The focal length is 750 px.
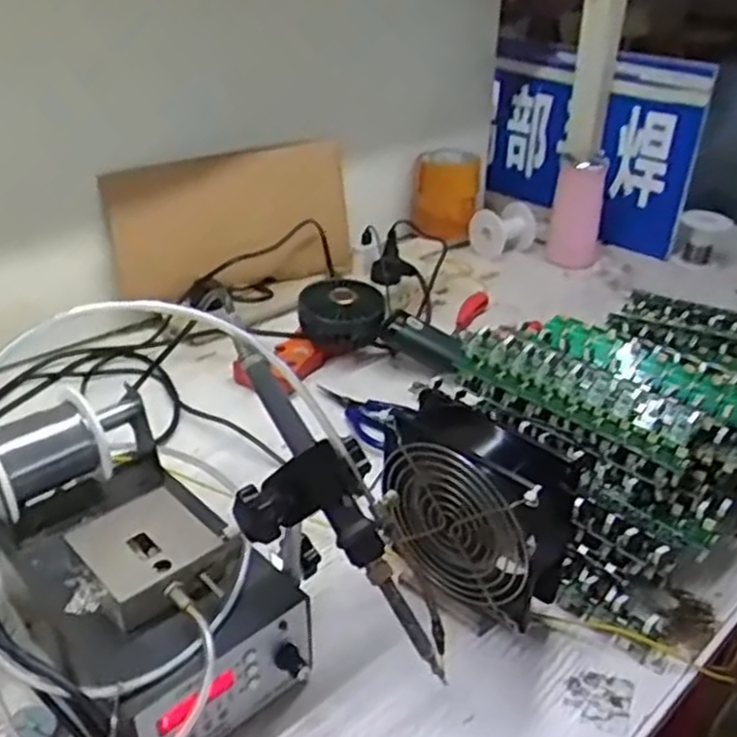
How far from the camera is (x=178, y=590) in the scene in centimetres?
40.3

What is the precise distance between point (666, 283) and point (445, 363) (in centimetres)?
45.6

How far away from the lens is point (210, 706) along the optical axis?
402 mm

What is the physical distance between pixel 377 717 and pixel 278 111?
0.959 metres

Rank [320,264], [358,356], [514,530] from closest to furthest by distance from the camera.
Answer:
[514,530], [358,356], [320,264]

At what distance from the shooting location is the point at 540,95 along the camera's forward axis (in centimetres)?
112.0

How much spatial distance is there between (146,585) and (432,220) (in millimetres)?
745

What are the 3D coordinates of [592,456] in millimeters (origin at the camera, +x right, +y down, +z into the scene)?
(162, 64, 546)

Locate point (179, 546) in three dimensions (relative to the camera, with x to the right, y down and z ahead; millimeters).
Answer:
(-104, 98, 418)

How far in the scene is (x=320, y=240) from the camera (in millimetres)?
857

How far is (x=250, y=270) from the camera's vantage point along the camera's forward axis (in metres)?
0.856

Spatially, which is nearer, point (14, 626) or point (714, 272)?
point (14, 626)

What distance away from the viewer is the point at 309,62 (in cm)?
105.4

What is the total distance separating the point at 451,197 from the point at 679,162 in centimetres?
33.0

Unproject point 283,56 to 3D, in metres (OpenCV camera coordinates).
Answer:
(-0.119, -0.437, 1.058)

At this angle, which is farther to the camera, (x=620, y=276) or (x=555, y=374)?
(x=620, y=276)

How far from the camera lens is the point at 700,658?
18.58 inches

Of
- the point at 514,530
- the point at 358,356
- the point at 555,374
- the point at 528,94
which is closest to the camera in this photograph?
the point at 514,530

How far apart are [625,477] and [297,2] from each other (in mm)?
728

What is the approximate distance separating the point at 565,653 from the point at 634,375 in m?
0.232

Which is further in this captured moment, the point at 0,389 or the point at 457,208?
the point at 457,208

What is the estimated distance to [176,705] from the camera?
0.378 m

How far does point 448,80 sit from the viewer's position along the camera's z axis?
1.034 m
